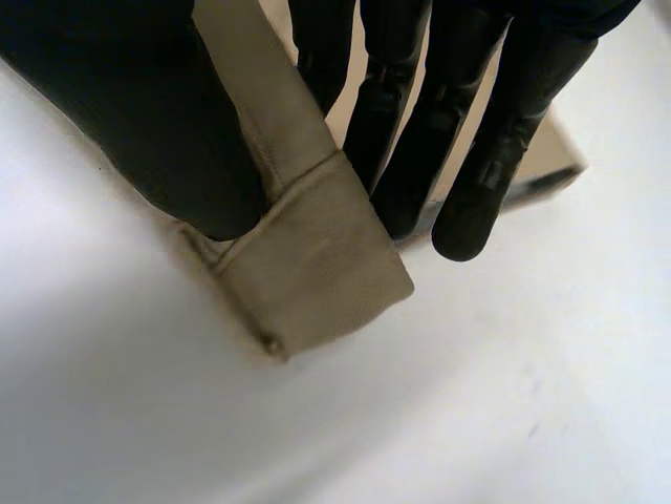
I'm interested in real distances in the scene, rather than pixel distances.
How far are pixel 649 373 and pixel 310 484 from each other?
260mm

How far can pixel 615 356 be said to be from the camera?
28.1 cm

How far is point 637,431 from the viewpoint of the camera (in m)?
0.264

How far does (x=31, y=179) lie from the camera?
0.569ft

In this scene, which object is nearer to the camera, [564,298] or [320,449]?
[320,449]

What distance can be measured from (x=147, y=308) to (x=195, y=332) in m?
0.022

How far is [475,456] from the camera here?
210 millimetres

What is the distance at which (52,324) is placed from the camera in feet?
0.518

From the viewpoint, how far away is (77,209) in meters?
0.176

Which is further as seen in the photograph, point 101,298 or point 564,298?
point 564,298

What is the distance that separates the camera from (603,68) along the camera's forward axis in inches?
17.10

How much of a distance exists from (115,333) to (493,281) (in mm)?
211

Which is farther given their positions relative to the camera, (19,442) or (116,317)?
(116,317)

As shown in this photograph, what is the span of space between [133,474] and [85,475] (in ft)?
0.052

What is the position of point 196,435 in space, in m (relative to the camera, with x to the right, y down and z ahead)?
(-0.054, 0.075, 0.164)

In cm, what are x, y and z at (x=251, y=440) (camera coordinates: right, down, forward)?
(-3.4, 8.0, 17.1)

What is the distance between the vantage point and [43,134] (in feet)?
0.595

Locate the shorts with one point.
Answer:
(315, 261)
